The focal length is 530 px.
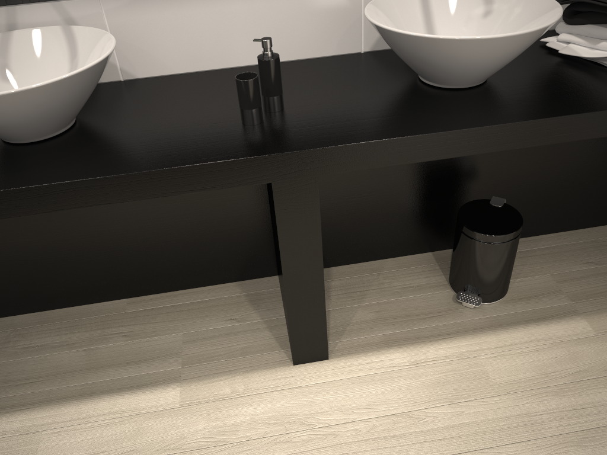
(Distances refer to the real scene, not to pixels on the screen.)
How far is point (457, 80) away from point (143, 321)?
144 cm

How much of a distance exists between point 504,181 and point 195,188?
1.32 metres

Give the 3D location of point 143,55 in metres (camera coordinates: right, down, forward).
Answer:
(-0.55, -0.53, 1.79)

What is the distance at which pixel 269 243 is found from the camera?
211cm

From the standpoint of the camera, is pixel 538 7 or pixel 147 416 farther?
pixel 147 416

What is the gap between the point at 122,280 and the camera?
210cm

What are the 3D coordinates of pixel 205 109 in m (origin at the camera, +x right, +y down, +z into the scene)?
(-0.30, -0.31, 1.59)

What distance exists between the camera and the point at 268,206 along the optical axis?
201 cm

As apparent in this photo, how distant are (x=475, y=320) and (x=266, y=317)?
783 mm

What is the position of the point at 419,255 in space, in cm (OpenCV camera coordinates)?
(50, 19, 226)

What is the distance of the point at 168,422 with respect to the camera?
1687 millimetres

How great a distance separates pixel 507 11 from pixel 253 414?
152 centimetres

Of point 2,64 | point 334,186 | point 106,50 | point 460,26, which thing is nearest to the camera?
point 106,50

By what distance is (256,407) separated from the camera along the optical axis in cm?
171

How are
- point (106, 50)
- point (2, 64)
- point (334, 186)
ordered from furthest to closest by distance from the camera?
1. point (334, 186)
2. point (2, 64)
3. point (106, 50)

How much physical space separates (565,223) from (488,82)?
39.1 inches

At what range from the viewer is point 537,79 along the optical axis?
161cm

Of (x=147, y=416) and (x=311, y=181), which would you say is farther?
(x=147, y=416)

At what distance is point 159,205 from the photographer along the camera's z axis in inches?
75.9

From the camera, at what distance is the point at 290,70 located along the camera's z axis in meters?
1.81

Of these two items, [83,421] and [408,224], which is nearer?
[83,421]

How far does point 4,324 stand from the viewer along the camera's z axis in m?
2.08

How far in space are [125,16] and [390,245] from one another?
4.35 ft
